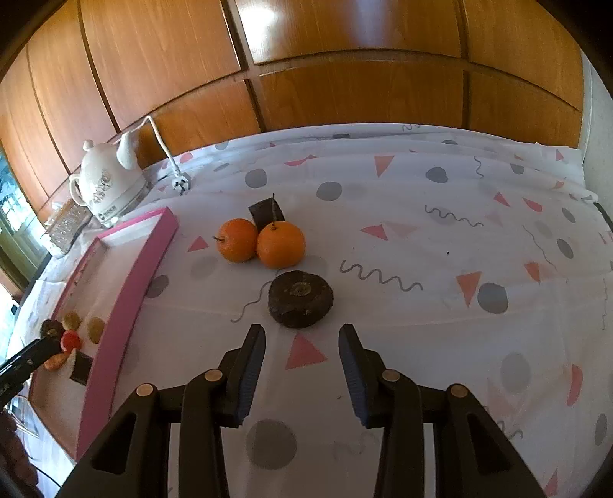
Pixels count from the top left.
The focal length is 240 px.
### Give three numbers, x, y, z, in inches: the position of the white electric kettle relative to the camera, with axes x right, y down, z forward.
(-14.6, -6.4, 12.9)

